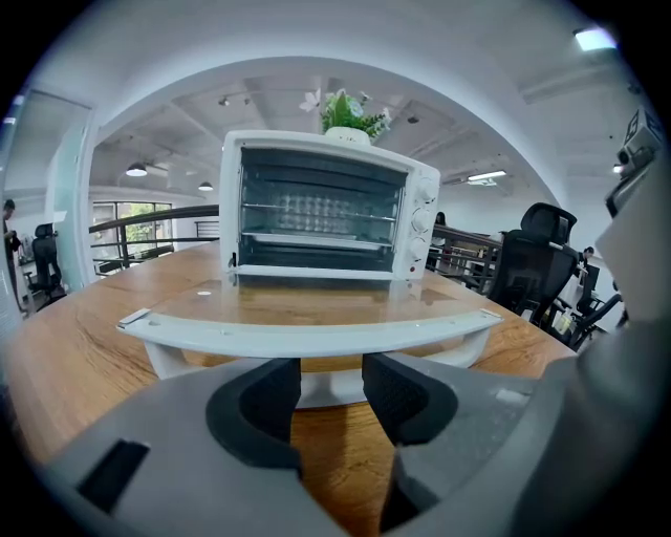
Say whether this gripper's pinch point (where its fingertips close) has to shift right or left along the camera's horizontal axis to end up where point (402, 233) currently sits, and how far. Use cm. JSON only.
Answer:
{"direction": "right", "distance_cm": 13.1}

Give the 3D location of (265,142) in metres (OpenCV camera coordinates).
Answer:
(-0.114, -0.207, 0.206)

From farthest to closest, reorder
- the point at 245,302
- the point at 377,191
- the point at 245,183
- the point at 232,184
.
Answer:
1. the point at 377,191
2. the point at 245,183
3. the point at 232,184
4. the point at 245,302

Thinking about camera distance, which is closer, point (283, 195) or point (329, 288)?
point (329, 288)

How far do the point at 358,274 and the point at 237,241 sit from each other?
23.2cm

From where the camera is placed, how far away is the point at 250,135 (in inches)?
7.66

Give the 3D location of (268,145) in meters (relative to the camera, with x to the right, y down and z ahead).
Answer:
(-0.110, -0.204, 0.212)

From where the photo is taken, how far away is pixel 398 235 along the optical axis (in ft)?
1.034

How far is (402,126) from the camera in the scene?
275.7 centimetres

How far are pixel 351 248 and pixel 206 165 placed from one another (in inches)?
256.83

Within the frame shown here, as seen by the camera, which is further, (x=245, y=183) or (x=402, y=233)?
(x=402, y=233)

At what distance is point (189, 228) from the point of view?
471.3cm

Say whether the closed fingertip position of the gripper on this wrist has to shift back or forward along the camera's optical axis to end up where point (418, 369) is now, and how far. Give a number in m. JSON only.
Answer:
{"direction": "back", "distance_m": 0.050}

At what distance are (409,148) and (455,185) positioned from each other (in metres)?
2.492

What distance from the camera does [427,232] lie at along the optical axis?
31.1 cm

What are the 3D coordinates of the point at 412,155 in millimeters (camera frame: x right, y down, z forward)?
(2287, -3343, 3831)

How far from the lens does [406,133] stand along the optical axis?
2985 mm

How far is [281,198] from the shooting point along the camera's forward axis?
0.266m

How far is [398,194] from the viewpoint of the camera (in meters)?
0.302

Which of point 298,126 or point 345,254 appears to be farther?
point 298,126

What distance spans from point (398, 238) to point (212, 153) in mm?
6050

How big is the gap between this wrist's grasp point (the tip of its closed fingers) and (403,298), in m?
0.131

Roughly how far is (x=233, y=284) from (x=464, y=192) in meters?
6.695

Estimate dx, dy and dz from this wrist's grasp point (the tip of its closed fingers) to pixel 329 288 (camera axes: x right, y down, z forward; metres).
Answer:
(-0.016, -0.024, 0.111)

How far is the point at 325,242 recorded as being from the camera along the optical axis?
0.992 feet

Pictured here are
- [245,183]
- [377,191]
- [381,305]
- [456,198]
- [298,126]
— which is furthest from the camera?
[456,198]

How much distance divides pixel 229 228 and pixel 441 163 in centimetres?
585.6
